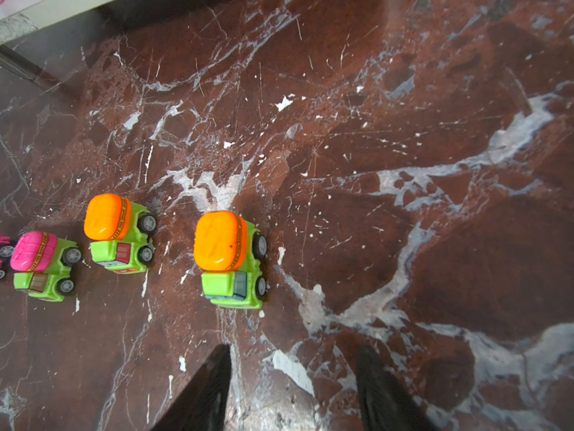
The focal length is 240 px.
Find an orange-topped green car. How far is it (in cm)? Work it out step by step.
Position in the image: (120, 223)
Edges: (116, 272), (122, 197)
Apparent size = sqrt((122 - 116)^2 + (272 - 197)^2) = 75 px
True size ≈ 5.0 cm
Depth = focal length * true size / apparent size = 240 * 5.0 / 75 = 16.0 cm
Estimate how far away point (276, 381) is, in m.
0.133
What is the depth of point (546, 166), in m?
0.112
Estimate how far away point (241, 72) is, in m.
0.195
